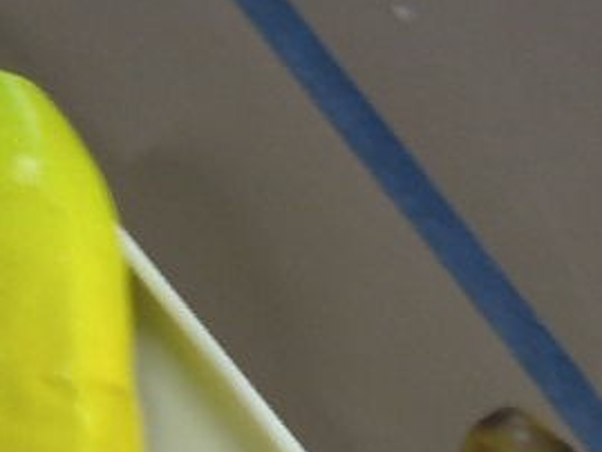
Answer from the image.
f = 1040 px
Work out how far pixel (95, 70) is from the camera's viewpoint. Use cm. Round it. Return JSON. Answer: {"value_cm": 24}
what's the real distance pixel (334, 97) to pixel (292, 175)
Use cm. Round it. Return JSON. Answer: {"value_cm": 2}
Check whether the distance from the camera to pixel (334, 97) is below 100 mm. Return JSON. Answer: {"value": false}
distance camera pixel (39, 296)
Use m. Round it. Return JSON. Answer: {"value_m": 0.18}
